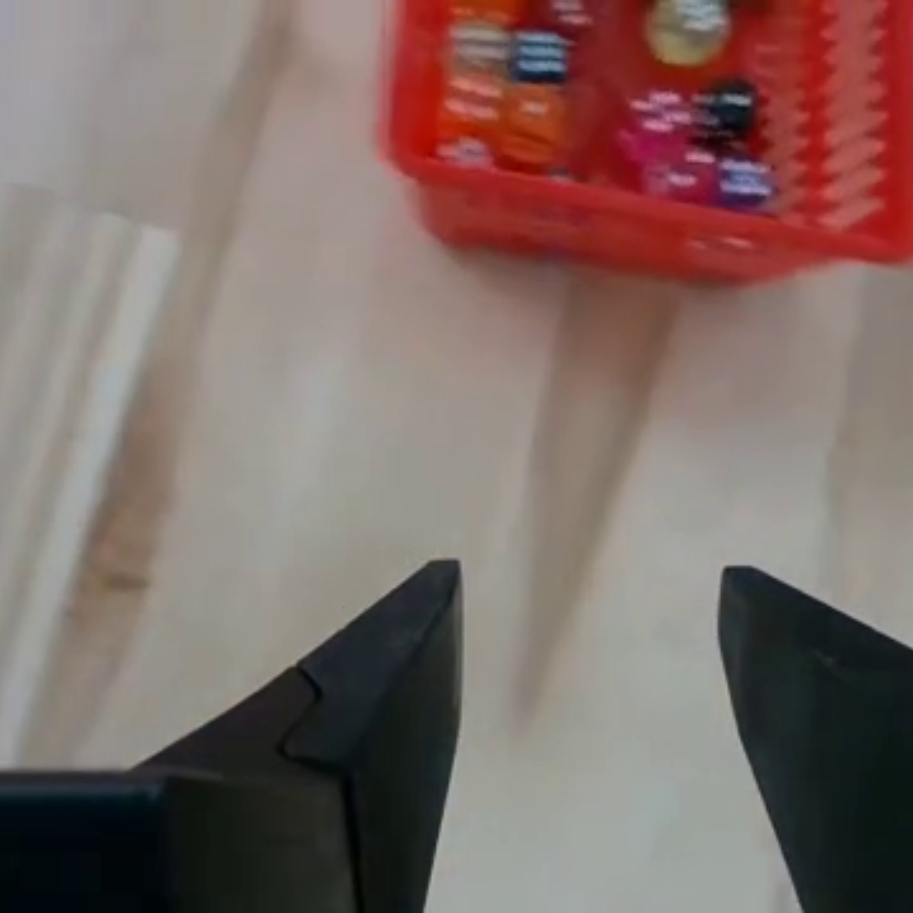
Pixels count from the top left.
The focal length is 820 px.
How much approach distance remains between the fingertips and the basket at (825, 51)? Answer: Around 0.132 m forward.
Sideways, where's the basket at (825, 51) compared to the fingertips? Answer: About 0.068 m right, I think.
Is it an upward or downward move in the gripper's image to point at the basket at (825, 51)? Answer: Up in the wrist-cam view.
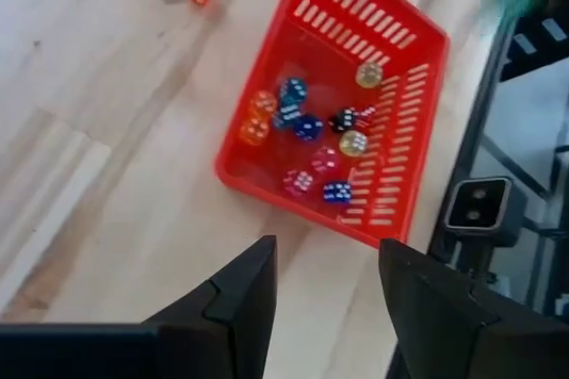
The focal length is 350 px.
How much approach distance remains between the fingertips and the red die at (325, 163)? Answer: Around 0.122 m forward.
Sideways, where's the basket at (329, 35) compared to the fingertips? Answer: About 0.014 m right, I think.
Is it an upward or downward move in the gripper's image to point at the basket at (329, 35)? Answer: Up in the wrist-cam view.
